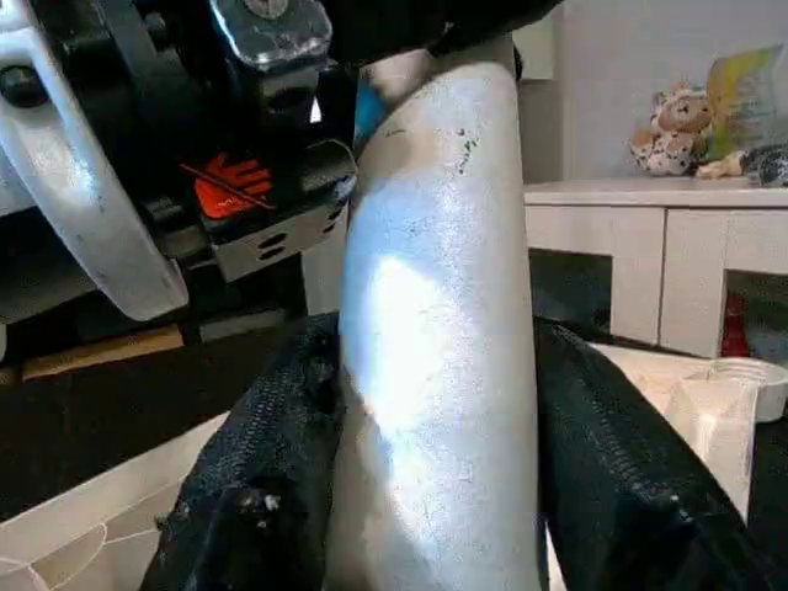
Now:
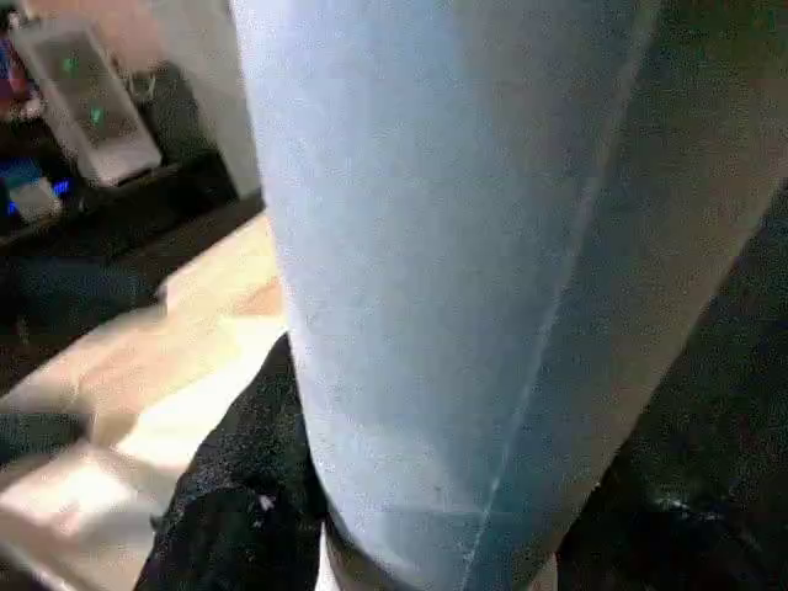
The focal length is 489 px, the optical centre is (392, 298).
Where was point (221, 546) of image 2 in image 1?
on the gripper
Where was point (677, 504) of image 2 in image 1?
on the gripper
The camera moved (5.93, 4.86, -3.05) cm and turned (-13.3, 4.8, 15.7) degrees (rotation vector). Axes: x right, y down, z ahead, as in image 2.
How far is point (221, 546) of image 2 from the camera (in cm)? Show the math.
Match in image 1: it moves with the camera, so can't triangulate
Estimated depth ≈ 6.1 cm
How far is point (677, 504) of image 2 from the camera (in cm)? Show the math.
Match in image 1: it moves with the camera, so can't triangulate
Estimated depth ≈ 6.8 cm
